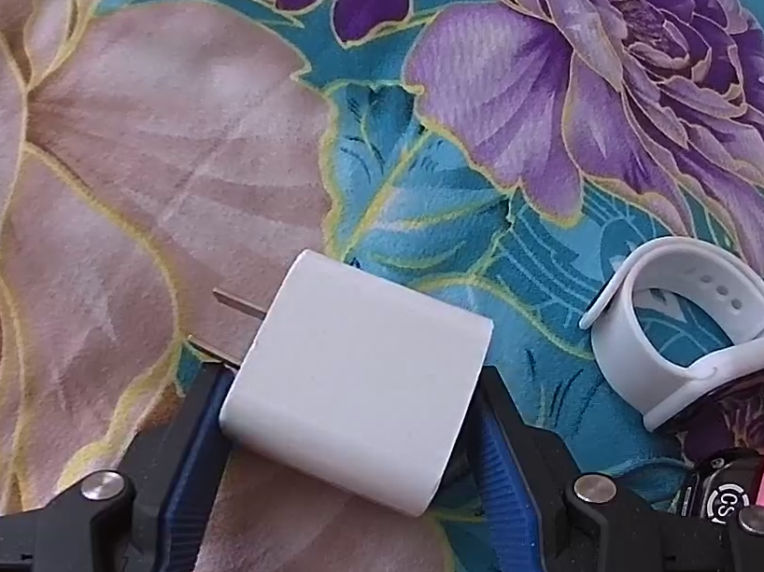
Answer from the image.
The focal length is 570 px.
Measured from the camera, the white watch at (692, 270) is 0.14 metres away.
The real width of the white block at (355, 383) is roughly 0.04 metres.
